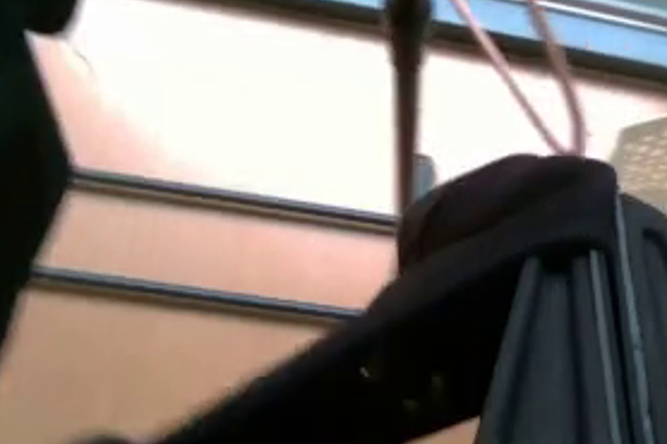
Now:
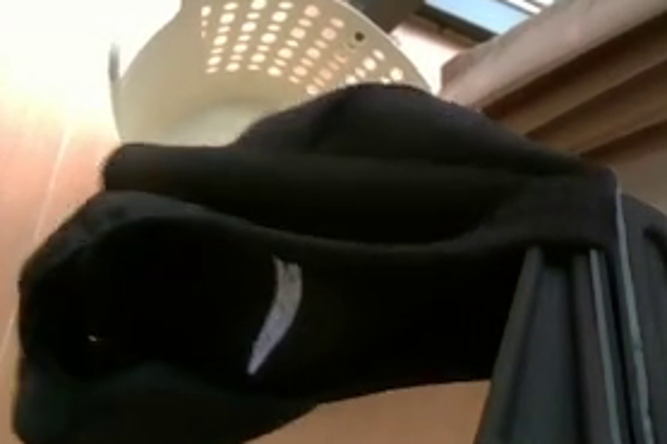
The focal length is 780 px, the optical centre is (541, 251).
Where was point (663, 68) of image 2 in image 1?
out of view
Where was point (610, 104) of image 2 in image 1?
out of view
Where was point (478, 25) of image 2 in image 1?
out of view
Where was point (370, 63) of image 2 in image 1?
out of view
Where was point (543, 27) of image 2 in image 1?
out of view
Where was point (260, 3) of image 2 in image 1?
out of view
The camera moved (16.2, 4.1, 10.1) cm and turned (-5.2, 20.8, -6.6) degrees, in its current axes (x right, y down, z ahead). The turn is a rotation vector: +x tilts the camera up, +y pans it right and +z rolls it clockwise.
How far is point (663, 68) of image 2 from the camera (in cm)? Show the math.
Match in image 1: out of view, so can't triangulate
Depth ≈ 94.2 cm
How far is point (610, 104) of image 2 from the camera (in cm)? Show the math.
Match in image 1: out of view, so can't triangulate
Depth ≈ 103.6 cm
